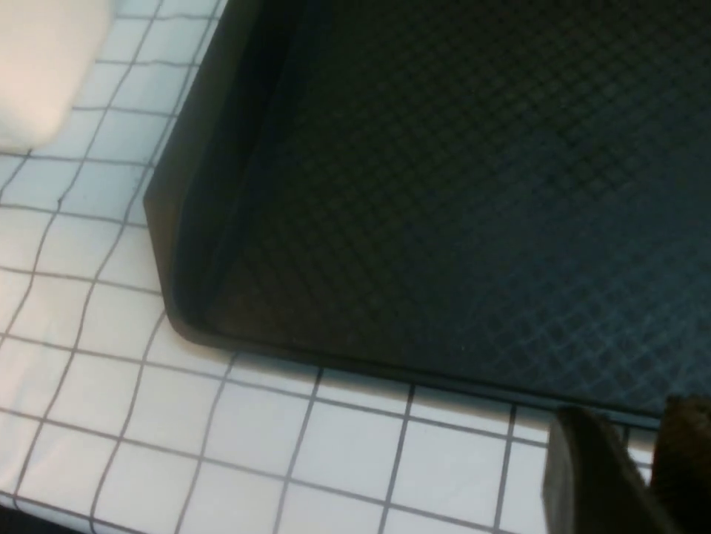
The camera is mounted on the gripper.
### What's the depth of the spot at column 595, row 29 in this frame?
38.7 cm or so.

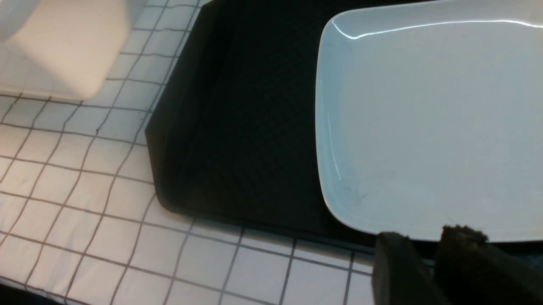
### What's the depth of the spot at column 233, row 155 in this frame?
38.3 cm or so.

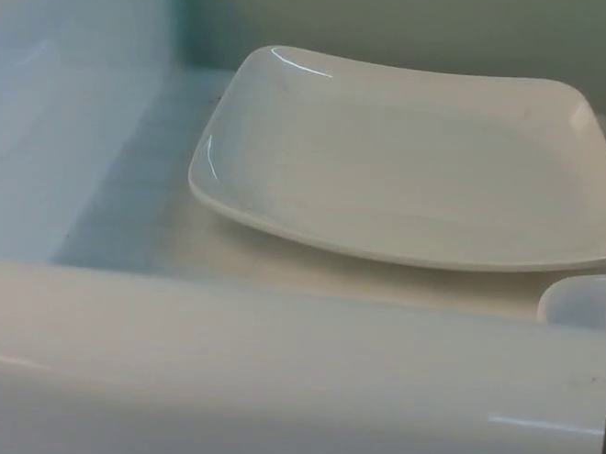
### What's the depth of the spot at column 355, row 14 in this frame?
56.8 cm or so.

